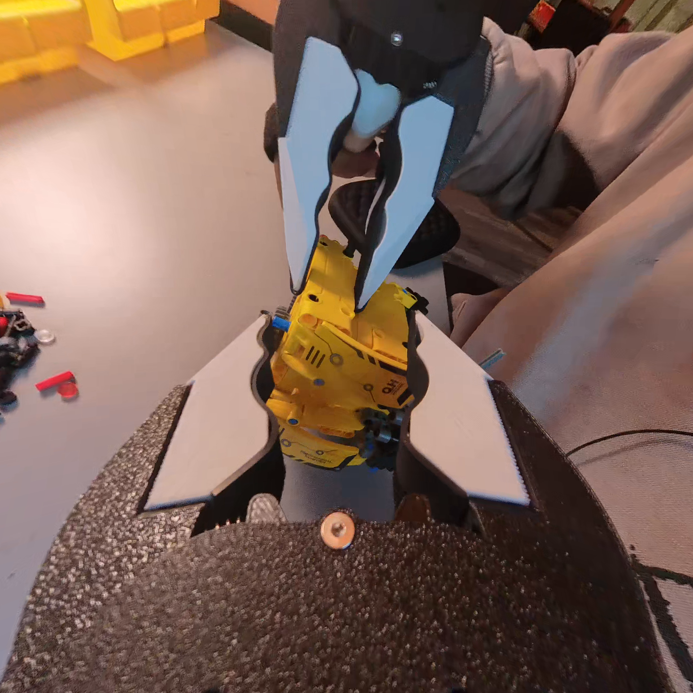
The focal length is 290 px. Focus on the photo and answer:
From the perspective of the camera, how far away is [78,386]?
0.172 m

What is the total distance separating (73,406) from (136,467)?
14.8 centimetres

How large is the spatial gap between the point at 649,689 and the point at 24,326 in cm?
27.4

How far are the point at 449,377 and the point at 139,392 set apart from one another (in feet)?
0.609

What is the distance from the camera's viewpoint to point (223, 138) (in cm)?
33.1

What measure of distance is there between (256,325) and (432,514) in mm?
93

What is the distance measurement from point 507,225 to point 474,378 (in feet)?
8.281

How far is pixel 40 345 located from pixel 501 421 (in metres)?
0.246

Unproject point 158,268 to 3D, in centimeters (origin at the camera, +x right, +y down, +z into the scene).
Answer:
(-14.6, -6.1, 22.6)

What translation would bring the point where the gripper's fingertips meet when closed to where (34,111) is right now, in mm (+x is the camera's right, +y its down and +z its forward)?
(-272, -190, 100)

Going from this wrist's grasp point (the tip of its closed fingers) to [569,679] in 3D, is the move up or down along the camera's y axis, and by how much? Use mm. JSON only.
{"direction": "down", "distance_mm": 57}

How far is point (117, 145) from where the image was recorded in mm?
269

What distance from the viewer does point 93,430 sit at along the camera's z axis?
0.164 m

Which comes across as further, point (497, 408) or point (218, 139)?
point (218, 139)

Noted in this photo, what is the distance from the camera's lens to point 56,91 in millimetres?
272

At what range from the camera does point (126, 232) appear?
9.09 inches

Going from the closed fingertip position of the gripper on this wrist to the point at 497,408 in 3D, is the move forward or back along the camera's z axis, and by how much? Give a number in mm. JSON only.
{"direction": "back", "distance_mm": 69}

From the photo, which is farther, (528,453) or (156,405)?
(156,405)

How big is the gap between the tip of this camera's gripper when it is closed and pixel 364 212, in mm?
224

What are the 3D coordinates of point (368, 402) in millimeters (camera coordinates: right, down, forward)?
(10, 26, 134)

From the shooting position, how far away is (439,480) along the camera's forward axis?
6.6 cm

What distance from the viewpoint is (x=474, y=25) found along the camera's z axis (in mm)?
127

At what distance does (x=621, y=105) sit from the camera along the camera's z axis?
0.243 metres

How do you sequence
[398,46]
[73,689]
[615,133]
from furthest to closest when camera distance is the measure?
[615,133], [398,46], [73,689]

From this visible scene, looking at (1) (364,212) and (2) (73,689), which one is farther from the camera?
(1) (364,212)

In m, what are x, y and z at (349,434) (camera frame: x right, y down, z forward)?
(0.002, 0.043, 0.144)

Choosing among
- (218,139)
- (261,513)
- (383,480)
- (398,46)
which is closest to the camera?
(261,513)
